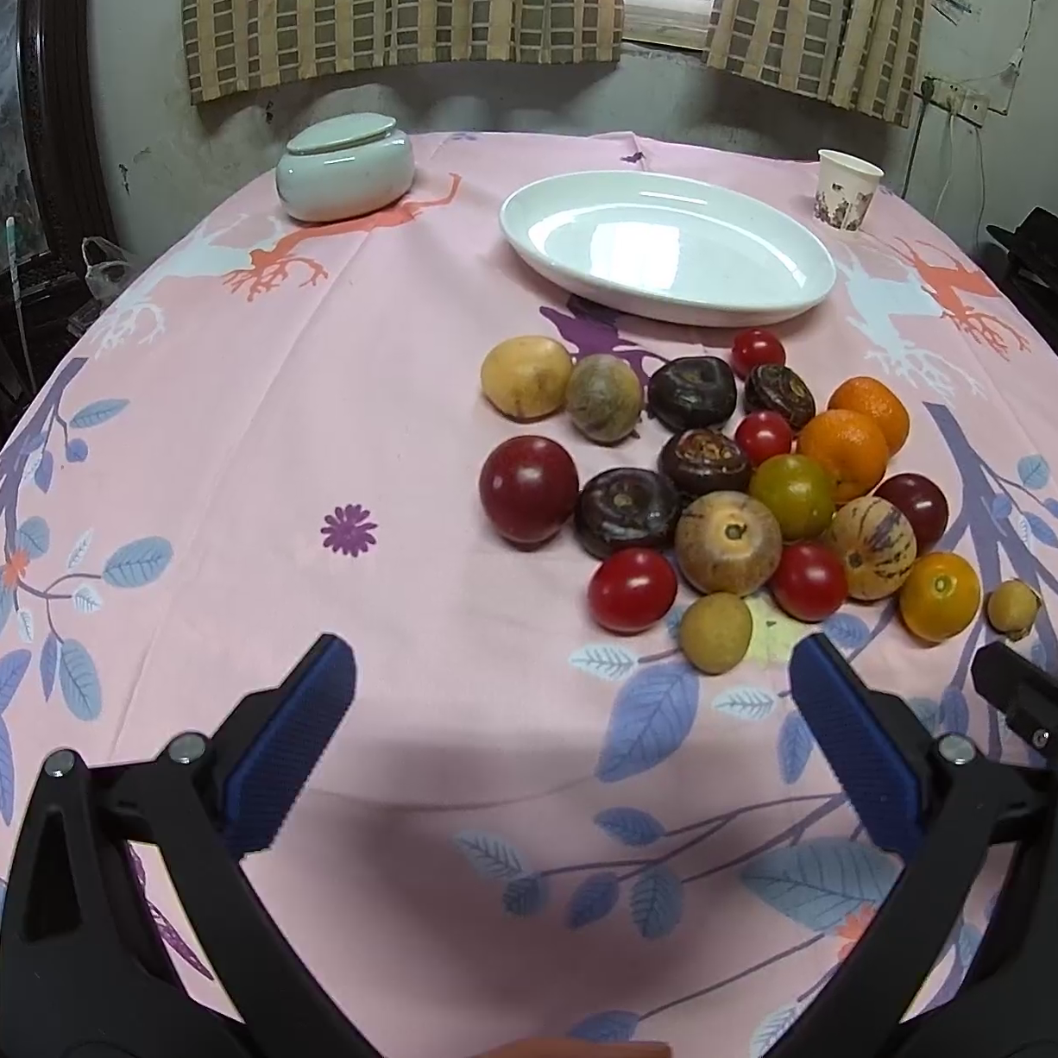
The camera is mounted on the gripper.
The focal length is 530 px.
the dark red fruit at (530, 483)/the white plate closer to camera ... dark red fruit
